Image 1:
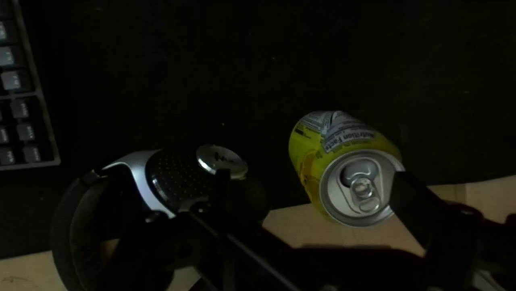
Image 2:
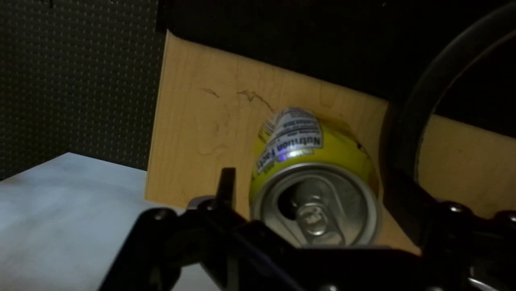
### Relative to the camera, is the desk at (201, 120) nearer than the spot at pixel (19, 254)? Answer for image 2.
Yes

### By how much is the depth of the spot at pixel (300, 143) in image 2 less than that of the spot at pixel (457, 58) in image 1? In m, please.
0.121

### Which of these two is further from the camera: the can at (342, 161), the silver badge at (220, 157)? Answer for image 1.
silver badge

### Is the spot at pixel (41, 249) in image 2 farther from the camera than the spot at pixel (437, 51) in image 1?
Yes

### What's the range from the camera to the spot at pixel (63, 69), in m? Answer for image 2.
0.953

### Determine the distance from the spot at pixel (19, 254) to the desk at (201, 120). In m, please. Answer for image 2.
0.584

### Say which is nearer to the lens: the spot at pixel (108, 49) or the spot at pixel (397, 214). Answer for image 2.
spot at pixel (397, 214)

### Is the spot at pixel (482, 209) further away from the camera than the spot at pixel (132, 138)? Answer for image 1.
Yes

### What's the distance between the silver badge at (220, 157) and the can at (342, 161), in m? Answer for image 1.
0.106

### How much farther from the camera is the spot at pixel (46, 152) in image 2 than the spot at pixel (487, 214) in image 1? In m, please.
0.701

